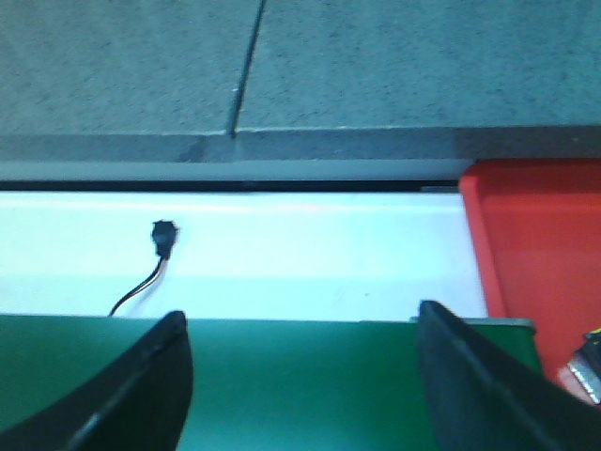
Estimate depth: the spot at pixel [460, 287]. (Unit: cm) Roughly 39.2 cm.
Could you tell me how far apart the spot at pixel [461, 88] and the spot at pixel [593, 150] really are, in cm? That's roughly 11.7 cm.
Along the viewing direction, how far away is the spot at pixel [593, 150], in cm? The spot at pixel [593, 150] sits about 38.2 cm away.
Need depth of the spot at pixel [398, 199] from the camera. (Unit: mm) I'd estimate 455 mm.
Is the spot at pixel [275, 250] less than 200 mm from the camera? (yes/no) No.
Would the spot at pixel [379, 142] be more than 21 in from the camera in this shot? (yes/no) No.
